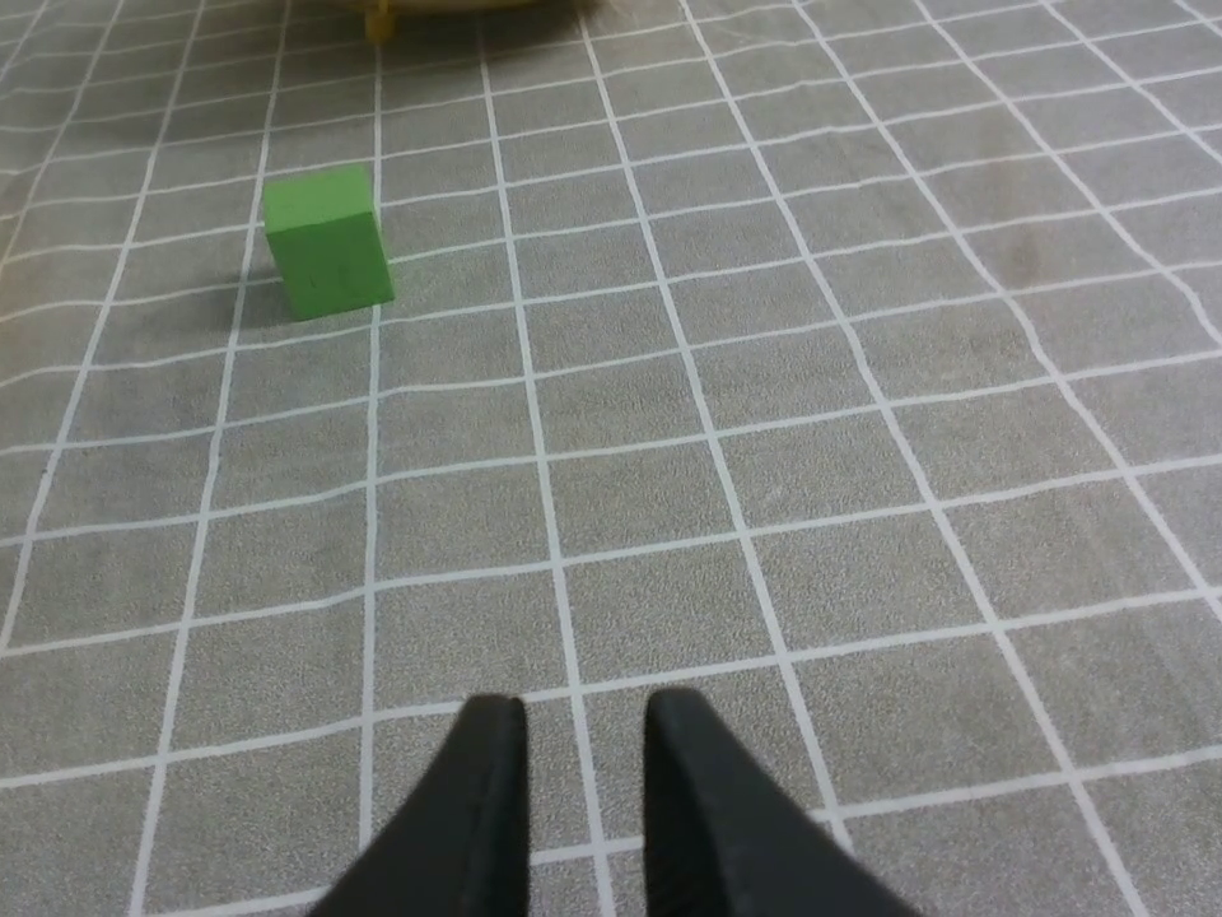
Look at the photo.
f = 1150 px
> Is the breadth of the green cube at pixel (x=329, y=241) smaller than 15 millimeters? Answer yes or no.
no
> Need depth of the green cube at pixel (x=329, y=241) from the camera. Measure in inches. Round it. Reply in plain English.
From the viewpoint of this photo, the green cube at pixel (x=329, y=241) is 15 inches away.
